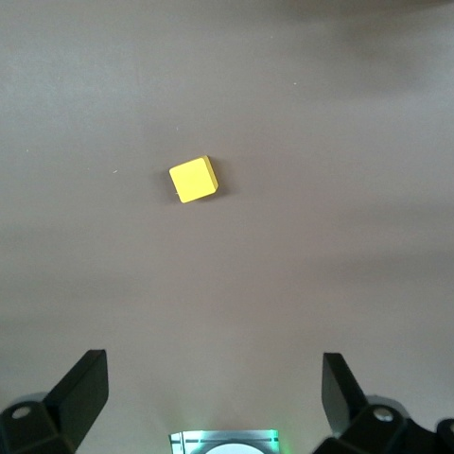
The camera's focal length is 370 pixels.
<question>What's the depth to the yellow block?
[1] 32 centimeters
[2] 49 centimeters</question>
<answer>[2] 49 centimeters</answer>
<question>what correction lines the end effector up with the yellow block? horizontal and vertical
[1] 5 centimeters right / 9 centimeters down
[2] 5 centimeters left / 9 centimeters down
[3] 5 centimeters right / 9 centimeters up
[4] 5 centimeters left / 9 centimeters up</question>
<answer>[4] 5 centimeters left / 9 centimeters up</answer>
